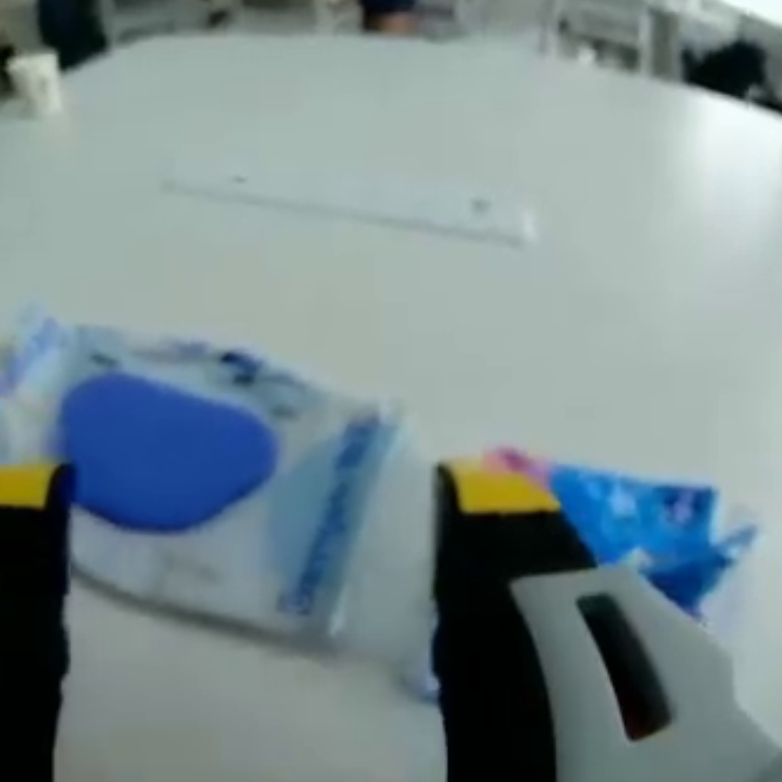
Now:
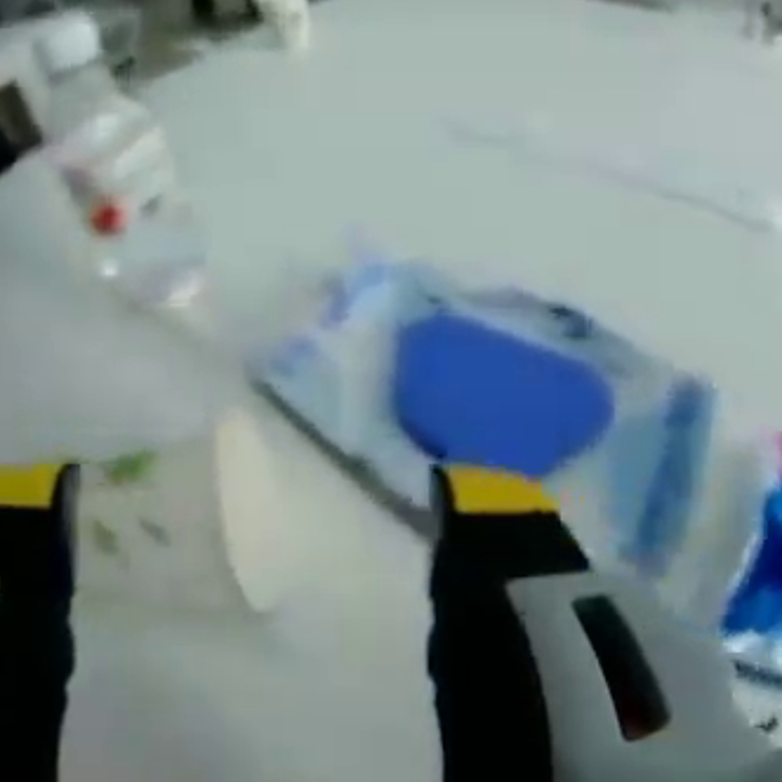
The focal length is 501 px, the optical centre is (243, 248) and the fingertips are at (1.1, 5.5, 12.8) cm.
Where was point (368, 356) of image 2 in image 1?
[37, 419]
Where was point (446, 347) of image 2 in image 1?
[107, 405]
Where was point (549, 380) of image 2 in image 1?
[209, 427]
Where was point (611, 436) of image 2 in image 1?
[274, 479]
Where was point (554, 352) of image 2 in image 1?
[213, 400]
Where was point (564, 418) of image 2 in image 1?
[223, 464]
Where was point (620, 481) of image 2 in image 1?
[281, 526]
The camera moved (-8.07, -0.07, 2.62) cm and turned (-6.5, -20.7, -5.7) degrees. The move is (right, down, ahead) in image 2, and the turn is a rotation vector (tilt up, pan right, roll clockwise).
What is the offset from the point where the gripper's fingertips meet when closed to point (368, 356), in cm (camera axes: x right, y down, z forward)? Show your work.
Match in image 1: (37, 419)
Lens distortion: too large to triangulate
Depth by eye ≈ 23.2 cm
Right of the camera ≈ 6.0 cm
Down from the camera ≈ 5.2 cm
Offset = (right, down, depth) - fingertips = (6.0, 5.2, 23.2) - (1.1, 5.5, 12.8) = (4.9, -0.3, 10.4) cm
If I closed now, would that point be between the fingertips? no
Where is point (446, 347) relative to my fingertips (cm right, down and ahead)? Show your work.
Match in image 1: (107, 405)
Lens distortion: too large to triangulate
Depth by eye ≈ 21.8 cm
Right of the camera ≈ 9.5 cm
Down from the camera ≈ 4.6 cm
Offset = (right, down, depth) - fingertips = (9.5, 4.6, 21.8) - (1.1, 5.5, 12.8) = (8.4, -0.9, 9.0) cm
If I closed now, would that point be between the fingertips? no
